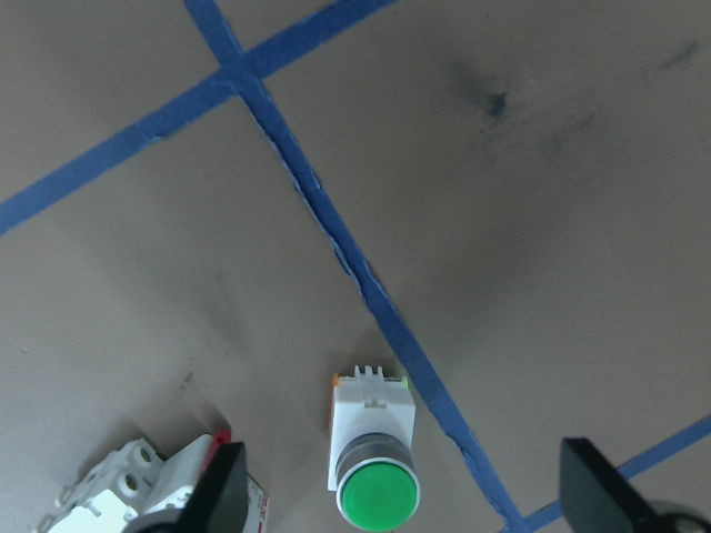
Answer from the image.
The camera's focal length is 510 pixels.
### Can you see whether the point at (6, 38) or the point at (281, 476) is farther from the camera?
point at (281, 476)

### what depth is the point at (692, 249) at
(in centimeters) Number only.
22.0

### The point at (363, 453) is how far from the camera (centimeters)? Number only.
16.7

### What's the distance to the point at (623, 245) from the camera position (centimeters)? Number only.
21.7

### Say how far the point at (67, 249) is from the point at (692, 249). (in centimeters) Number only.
25.7

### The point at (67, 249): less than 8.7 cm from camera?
nope

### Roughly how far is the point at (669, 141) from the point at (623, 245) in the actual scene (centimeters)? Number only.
4.5

